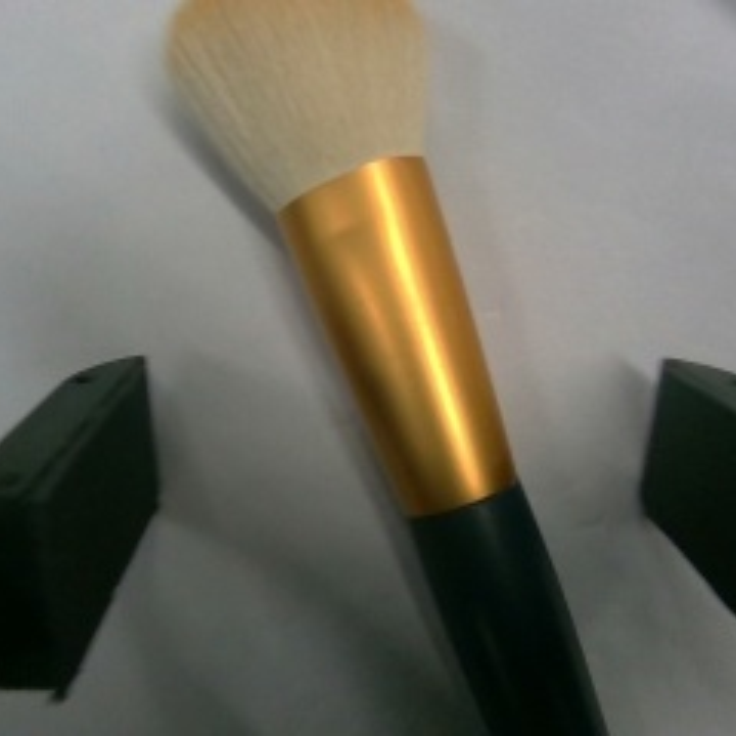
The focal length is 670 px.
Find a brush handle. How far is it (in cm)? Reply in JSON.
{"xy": [492, 578], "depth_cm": 8.6}
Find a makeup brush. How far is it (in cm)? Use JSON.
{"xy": [299, 72], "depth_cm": 8.8}
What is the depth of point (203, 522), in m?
0.103
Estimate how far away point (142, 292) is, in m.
0.105
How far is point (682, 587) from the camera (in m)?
0.102
